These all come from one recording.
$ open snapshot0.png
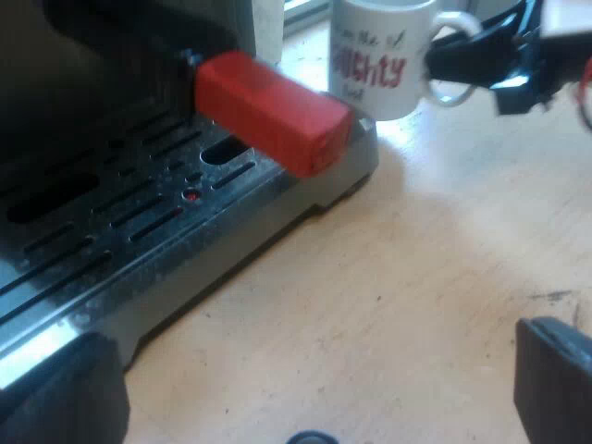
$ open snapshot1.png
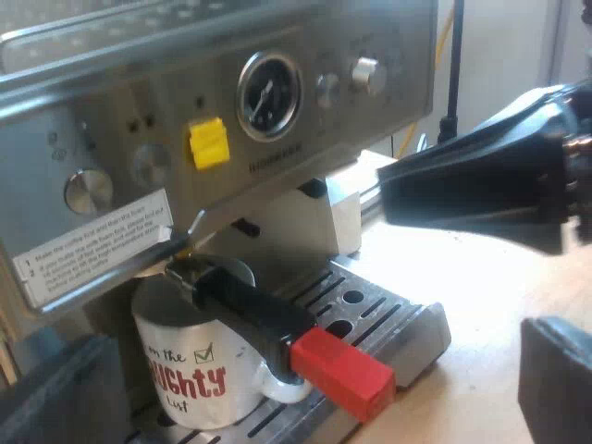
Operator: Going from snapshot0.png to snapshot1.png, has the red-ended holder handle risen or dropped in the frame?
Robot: dropped
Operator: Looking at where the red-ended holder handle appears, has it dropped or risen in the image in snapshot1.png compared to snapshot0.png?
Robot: dropped
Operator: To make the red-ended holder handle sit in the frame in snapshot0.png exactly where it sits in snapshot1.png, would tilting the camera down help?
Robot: no
